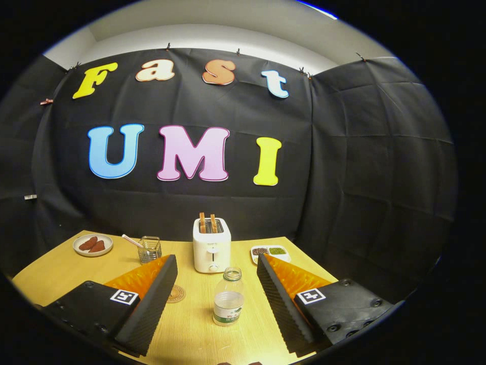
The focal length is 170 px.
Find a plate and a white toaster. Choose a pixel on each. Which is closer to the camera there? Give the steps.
Plate: pixel (93, 245), depth ≈ 53.2 cm
White toaster: pixel (211, 245), depth ≈ 46.5 cm
Depths: 46.5 < 53.2
Answer: white toaster
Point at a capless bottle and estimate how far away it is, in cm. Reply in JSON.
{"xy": [229, 299], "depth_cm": 21.6}
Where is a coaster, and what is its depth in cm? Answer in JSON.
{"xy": [176, 293], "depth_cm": 34.6}
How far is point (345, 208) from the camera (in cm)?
73.6
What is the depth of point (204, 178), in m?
0.78
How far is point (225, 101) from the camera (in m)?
0.78
